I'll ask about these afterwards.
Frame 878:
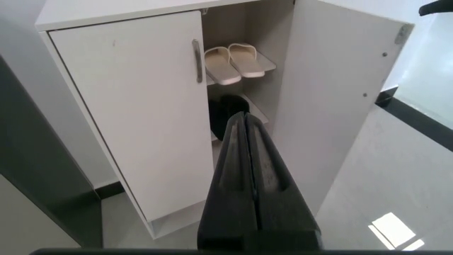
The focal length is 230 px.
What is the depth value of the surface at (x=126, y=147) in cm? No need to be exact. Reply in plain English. I'd estimate 57 centimeters.
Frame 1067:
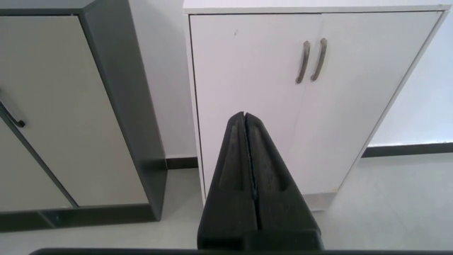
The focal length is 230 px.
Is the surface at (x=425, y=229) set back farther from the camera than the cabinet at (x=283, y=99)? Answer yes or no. Yes
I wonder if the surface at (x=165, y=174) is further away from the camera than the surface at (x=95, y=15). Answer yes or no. Yes
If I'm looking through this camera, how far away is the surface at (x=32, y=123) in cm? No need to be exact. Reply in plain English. It's about 56 centimeters away.
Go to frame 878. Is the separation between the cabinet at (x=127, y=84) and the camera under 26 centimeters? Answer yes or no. No
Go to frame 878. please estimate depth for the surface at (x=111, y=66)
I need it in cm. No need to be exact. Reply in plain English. It's 44 centimeters away.
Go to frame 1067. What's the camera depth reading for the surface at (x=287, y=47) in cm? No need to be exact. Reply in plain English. Approximately 49 centimeters.
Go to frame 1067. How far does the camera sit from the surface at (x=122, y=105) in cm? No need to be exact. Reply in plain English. It's about 60 centimeters away.
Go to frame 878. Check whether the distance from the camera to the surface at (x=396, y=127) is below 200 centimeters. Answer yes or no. Yes
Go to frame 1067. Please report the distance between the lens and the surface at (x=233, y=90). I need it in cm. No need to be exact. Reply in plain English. Roughly 55 centimeters.
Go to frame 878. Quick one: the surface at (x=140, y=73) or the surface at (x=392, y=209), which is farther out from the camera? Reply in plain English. The farther one is the surface at (x=392, y=209).
